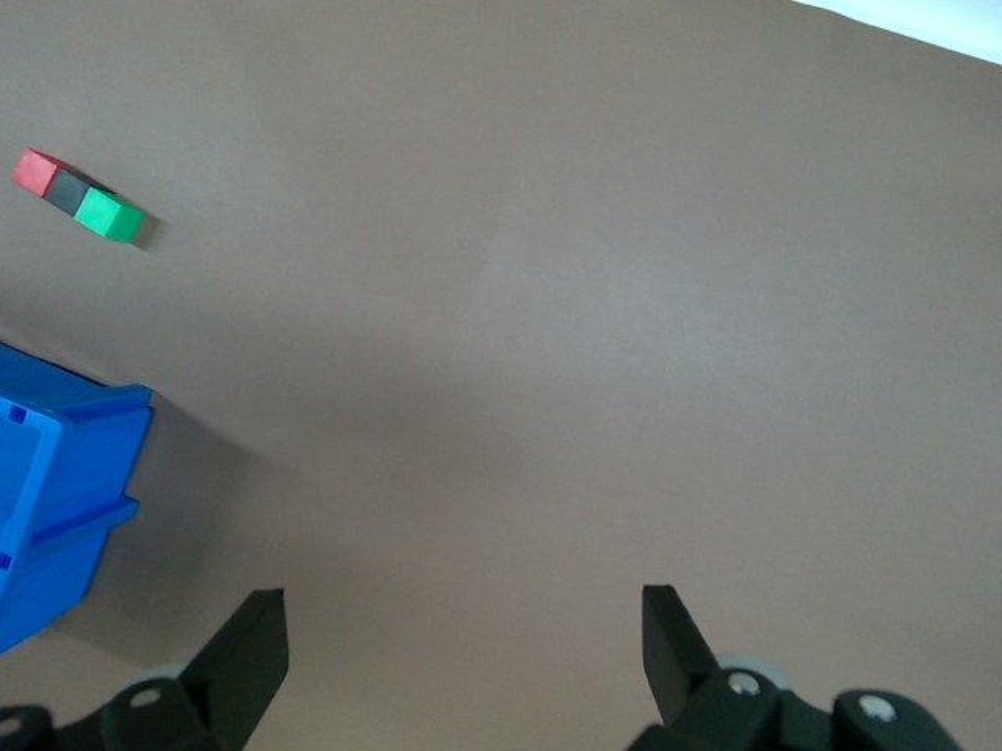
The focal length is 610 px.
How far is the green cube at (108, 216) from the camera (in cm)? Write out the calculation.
Physical size ≈ 3.8 cm
Edge pixels: (100, 233), (119, 197)
Size in pixels = √((119 − 100)² + (233 − 197)²) = 41 px
Distance from the camera = focal length × physical size ÷ size in pixels = 610 × 3.8 ÷ 41 = 56.5 cm
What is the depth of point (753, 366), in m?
0.571
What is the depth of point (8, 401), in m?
0.459
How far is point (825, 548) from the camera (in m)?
0.580
